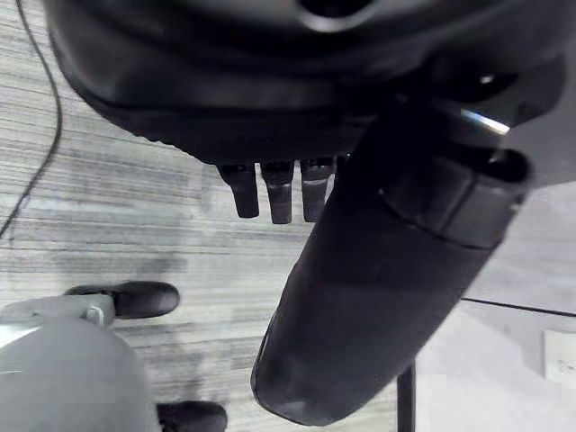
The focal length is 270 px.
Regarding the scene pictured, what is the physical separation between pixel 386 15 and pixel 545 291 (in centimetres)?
61.8

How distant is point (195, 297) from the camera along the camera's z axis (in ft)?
1.837

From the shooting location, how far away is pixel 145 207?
518 mm

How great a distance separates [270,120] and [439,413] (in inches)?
31.13

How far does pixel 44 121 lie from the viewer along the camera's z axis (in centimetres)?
46.4

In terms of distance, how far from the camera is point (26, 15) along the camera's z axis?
446 mm

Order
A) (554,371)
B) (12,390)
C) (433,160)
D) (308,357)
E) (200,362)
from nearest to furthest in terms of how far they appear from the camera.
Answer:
(433,160), (308,357), (12,390), (554,371), (200,362)

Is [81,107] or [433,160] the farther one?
[81,107]

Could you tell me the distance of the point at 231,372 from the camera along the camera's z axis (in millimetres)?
599

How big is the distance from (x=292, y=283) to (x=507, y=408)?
26.31 inches

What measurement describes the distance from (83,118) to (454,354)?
87.8 cm

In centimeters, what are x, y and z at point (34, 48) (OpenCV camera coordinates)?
(-45.7, -30.6, 45.5)

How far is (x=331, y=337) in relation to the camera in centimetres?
6.2

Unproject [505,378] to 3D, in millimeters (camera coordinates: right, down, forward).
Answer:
(384, 285, 513)

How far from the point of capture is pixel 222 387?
0.592m

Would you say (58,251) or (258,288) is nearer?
(58,251)

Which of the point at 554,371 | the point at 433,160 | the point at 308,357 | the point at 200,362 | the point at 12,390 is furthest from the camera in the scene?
the point at 200,362

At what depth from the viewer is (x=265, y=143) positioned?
0.072 m

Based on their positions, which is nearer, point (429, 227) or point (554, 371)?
point (429, 227)

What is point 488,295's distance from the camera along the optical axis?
1.829 ft

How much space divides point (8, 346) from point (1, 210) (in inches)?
16.12

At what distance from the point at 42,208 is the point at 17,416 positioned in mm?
469

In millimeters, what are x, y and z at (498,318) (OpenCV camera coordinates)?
(386, 179, 537)
